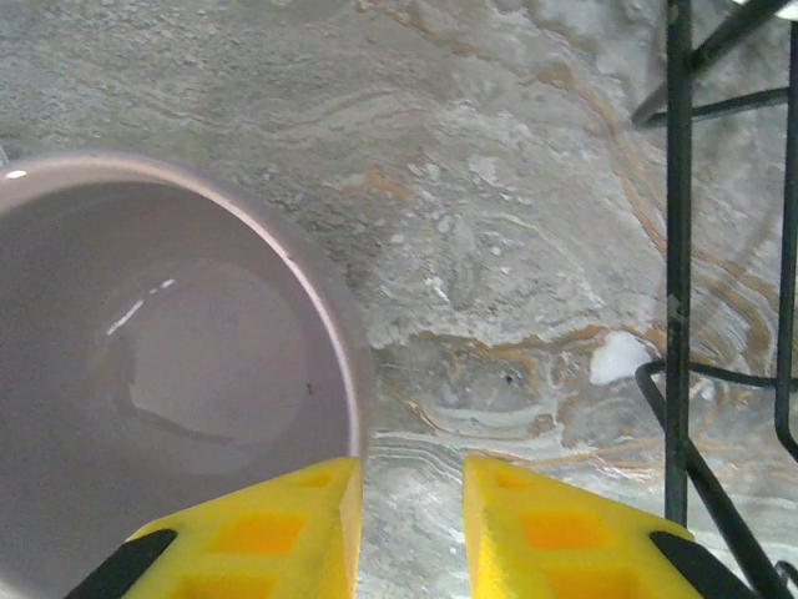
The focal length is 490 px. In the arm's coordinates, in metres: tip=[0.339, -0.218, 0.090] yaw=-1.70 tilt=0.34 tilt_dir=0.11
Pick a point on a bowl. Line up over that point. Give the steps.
Bowl: at (187, 356)
Where the gripper would land: (430, 378)
Offset right in the picture ≈ -0.083 m
Offset up in the picture ≈ 0.007 m
Picture right, in the arm's axes = (cos(yaw), sin(yaw)) = (cos(-1.70), sin(-1.70)) = (-0.129, -0.992)
Picture up, in the arm's axes = (-sin(yaw), cos(yaw)) = (0.992, -0.129)
Move = offset right × picture right + offset up × picture up = -0.083 × (-0.129, -0.992) + 0.007 × (0.992, -0.129) = (0.018, 0.081) m
Goal = tip + move = (0.339, -0.218) + (0.018, 0.081) = (0.357, -0.137) m
Length of the move = √(0.018² + 0.081²) = 0.083 m
Lined up already (within 0.02 m)? 0.083 ≥ 0.02, so no
